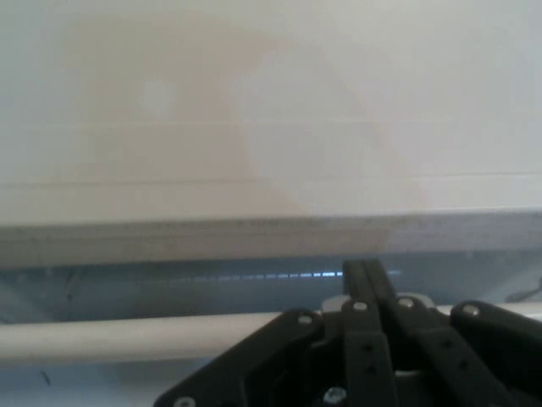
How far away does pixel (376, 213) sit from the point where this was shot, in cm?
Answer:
24.3
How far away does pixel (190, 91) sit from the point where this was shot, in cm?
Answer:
26.0
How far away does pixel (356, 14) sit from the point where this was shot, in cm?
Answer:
28.4
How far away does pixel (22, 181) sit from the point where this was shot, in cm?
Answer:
23.7
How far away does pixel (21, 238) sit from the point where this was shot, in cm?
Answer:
23.8
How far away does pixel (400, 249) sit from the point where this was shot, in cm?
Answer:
26.6
